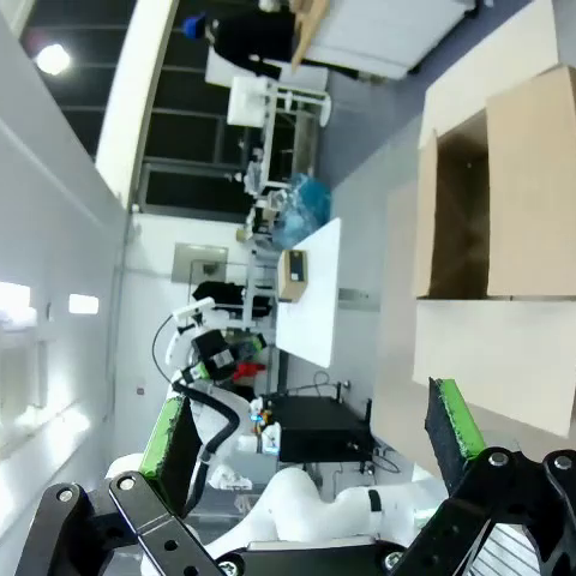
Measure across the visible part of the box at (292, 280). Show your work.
Physical size ≈ 24.6 cm
Endpoints: (292, 250), (292, 301)
Size in the image = 301 − 250 = 51 px
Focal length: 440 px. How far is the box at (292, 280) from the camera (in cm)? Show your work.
Distance = focal length × physical size / size in the image = 440 × 24.6 / 51 = 212.2 cm
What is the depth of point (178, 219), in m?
5.707
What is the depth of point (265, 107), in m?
4.526
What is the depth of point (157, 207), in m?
5.627
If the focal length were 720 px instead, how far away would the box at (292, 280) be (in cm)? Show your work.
Distance = focal length × physical size / size in the image = 720 × 24.6 / 51 = 347.3 cm
